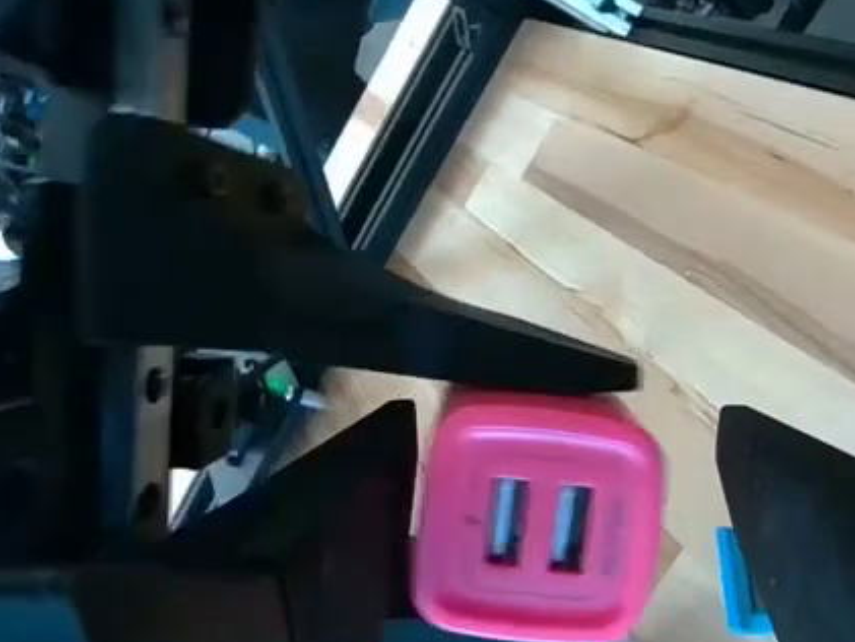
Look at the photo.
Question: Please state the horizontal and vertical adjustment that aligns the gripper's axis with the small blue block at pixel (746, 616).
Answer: right 2.6 inches and down 4.3 inches

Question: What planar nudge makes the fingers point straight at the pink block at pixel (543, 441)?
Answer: left 0.3 inches and up 0.5 inches

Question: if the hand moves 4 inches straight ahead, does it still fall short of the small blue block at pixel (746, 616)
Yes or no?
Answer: no

